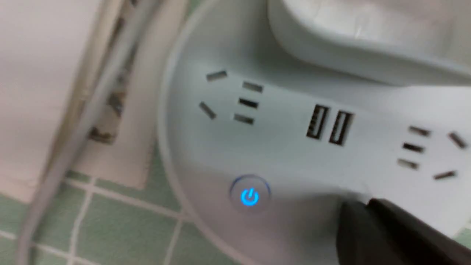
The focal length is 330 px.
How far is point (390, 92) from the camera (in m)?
0.123
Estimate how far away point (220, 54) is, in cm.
12.5
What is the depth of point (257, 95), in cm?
12.6
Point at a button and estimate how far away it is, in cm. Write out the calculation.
Position in the image: (251, 192)
Edges: (230, 193), (270, 193)
Size in the image = 270 − 230 = 40 px
Physical size ≈ 1.6 cm
Depth = focal length × physical size ÷ size in the image = 330 × 1.6 ÷ 40 = 13.2 cm
